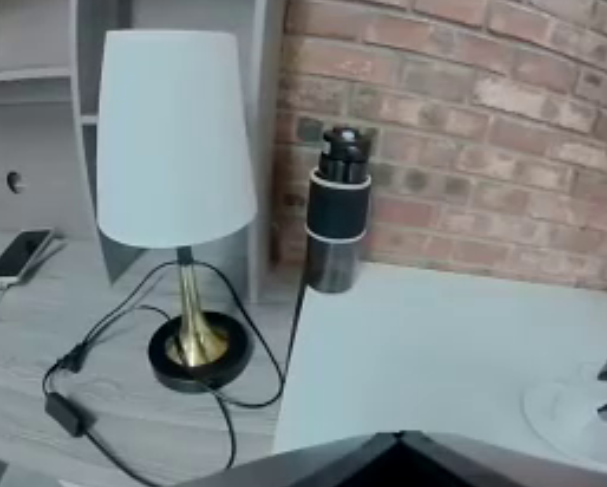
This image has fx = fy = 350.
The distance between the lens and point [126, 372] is 44.3 centimetres.
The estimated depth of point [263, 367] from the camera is 46.5 centimetres.
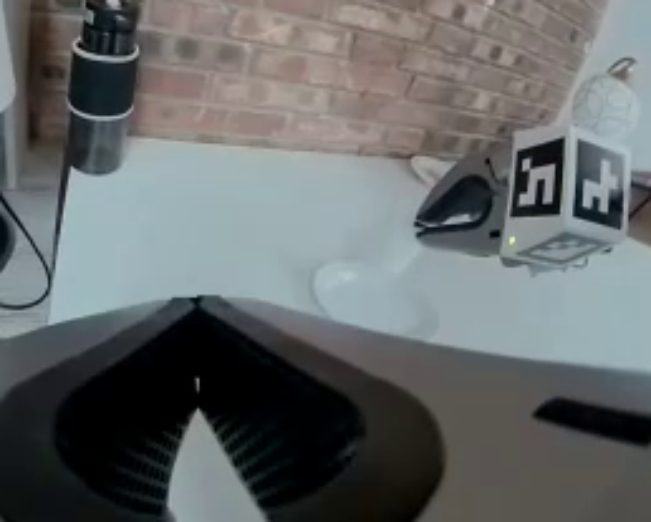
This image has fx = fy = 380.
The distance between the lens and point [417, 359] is 9.3 centimetres.
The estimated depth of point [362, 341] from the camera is 9.9 centimetres.
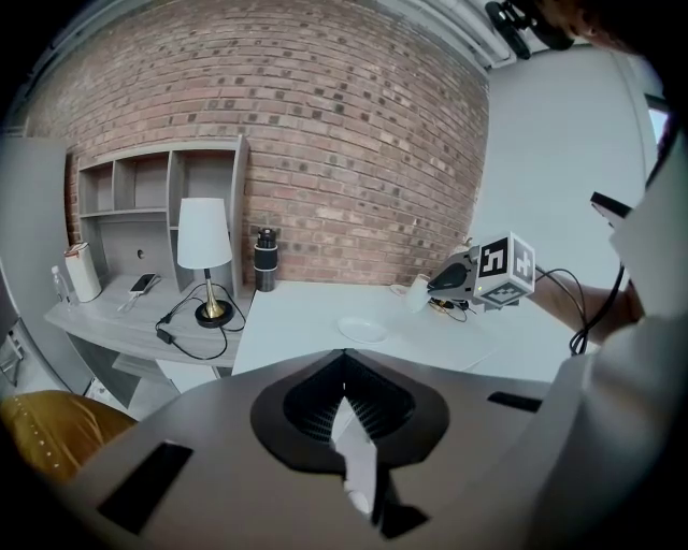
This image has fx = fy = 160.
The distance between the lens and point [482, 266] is 19.4 centimetres.
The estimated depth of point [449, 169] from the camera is 76.9 centimetres.
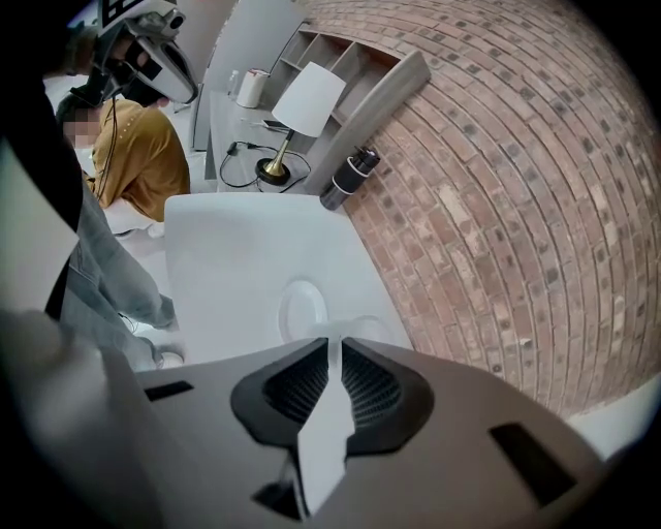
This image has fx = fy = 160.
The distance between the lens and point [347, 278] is 48.8 centimetres.
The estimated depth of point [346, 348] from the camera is 9.6 centimetres.
